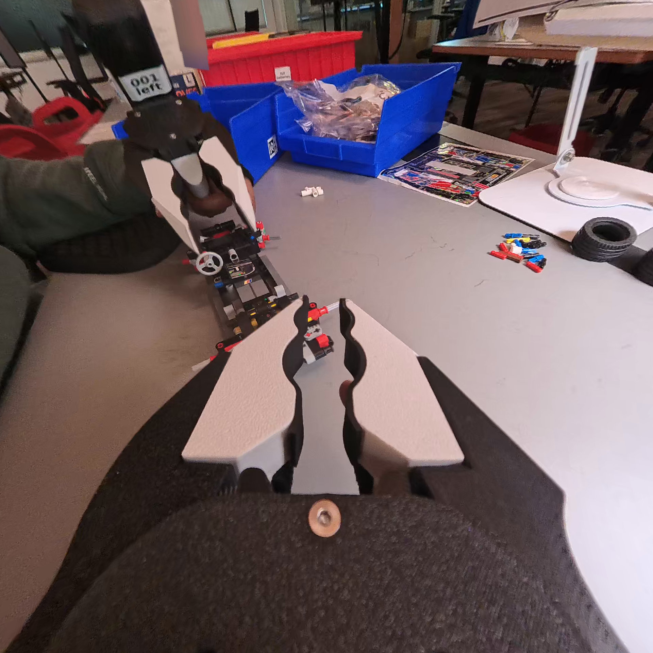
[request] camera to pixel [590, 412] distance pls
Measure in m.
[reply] roughly 0.182 metres
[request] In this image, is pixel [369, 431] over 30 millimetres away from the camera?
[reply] yes
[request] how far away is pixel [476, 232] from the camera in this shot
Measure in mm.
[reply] roughly 327 millimetres
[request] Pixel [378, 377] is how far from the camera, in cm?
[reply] roughly 8.6 centimetres
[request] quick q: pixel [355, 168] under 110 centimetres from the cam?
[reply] yes
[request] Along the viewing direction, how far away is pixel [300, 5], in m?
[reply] roughly 4.811 metres
